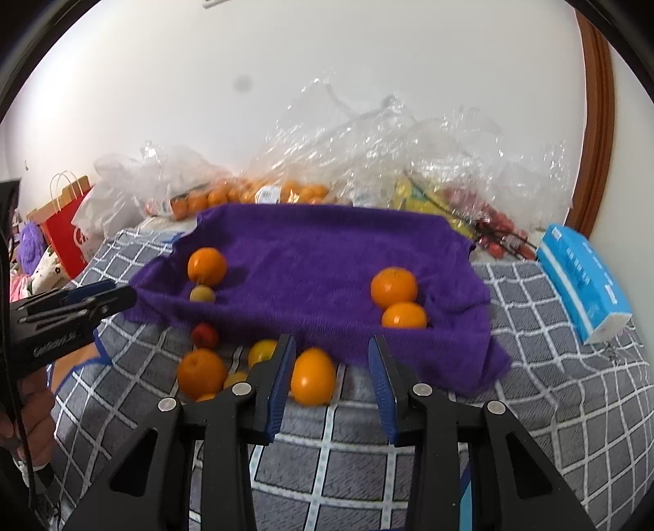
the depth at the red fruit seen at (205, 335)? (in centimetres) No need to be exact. 18 cm.
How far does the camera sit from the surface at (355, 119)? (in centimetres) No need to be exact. 36 cm.
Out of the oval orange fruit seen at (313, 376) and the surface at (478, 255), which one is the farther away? The surface at (478, 255).
